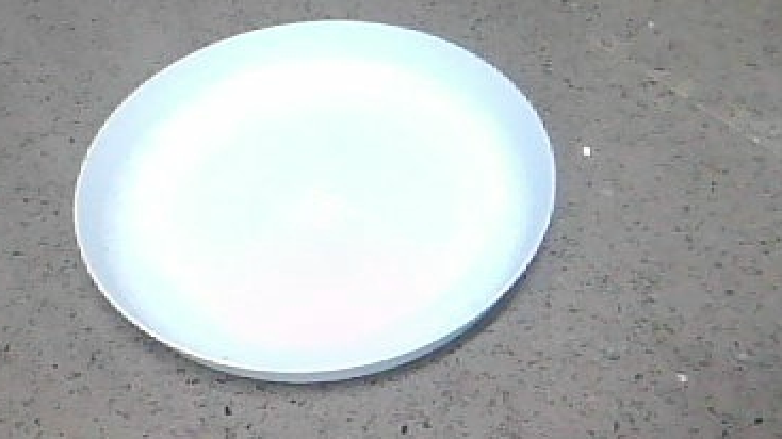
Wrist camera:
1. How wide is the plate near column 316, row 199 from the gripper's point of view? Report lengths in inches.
7.1 inches
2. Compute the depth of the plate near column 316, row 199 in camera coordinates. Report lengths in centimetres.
41.2 centimetres
